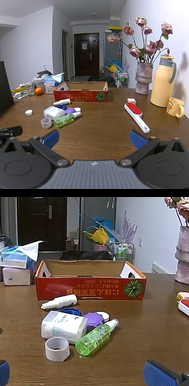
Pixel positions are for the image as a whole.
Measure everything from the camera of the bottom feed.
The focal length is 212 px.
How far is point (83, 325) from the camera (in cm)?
42.5
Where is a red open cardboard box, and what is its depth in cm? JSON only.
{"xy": [91, 288], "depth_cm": 61.5}
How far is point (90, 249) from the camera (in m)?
3.26
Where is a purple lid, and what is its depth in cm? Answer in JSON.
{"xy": [93, 318], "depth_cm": 48.2}
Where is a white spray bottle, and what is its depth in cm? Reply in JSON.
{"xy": [59, 301], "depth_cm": 56.5}
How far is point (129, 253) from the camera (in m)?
2.30
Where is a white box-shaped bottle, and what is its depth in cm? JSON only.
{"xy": [64, 326], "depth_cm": 41.7}
